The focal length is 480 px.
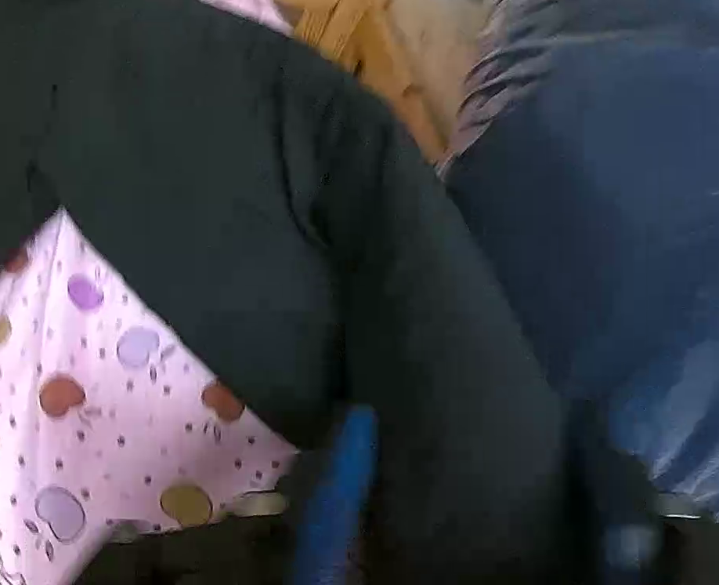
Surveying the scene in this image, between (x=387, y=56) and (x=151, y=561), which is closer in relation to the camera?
(x=151, y=561)

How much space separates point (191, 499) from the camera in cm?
17.1

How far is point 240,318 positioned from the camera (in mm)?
212

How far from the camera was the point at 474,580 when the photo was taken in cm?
8.5

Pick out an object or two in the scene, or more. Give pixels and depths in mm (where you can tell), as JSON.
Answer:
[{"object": "sleeve", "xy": [379, 324]}, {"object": "pink apple-print sheet", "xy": [66, 432], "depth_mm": 169}]

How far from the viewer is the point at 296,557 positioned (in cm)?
6.9

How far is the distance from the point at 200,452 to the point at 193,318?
6.2 cm

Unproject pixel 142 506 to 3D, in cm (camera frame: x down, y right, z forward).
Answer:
(8.1, -8.8, 16.2)

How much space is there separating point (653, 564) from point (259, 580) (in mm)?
61

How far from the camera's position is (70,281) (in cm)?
21.6

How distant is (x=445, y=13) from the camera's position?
52.8 centimetres

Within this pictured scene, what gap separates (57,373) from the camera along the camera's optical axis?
0.606 ft

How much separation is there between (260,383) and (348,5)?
0.668 meters

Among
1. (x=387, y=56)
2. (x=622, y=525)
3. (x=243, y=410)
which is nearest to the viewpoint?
(x=622, y=525)

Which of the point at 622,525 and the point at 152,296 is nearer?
the point at 622,525

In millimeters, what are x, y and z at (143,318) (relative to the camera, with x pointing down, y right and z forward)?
(12, -104, 215)

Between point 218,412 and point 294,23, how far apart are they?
0.695m

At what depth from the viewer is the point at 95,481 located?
0.161 m
